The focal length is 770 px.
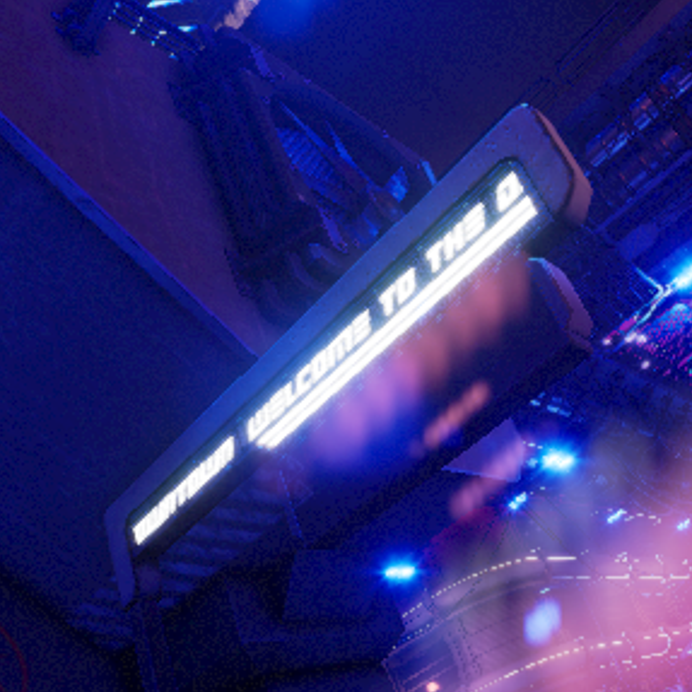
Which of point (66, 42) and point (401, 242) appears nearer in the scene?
point (401, 242)

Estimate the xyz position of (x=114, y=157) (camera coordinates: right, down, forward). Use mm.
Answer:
(-2242, -1832, 8618)

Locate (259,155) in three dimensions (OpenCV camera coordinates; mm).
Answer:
(-871, -2050, 9175)

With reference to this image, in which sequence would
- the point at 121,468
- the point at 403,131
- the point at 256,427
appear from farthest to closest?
the point at 403,131, the point at 121,468, the point at 256,427

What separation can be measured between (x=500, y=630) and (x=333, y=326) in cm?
3125

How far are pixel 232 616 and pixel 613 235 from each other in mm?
16785

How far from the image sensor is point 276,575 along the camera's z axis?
32.2 feet

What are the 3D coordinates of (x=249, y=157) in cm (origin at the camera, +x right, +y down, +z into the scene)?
(-96, -199, 906)

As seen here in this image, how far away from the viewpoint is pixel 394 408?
5.28 metres

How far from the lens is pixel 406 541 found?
1069 cm

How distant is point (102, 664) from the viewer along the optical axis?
10.4 meters

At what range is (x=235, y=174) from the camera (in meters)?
9.48

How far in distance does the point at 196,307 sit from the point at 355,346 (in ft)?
8.77

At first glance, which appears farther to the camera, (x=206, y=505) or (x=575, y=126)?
(x=575, y=126)

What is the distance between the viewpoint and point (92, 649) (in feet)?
34.2

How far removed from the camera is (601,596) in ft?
130

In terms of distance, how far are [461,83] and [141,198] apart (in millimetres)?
79886

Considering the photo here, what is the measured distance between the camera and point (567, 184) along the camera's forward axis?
4.72 metres

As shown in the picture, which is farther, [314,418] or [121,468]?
[121,468]

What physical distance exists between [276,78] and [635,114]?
13911 millimetres

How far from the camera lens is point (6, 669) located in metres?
9.61

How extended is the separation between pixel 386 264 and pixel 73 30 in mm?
5654

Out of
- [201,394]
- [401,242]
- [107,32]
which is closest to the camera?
[401,242]
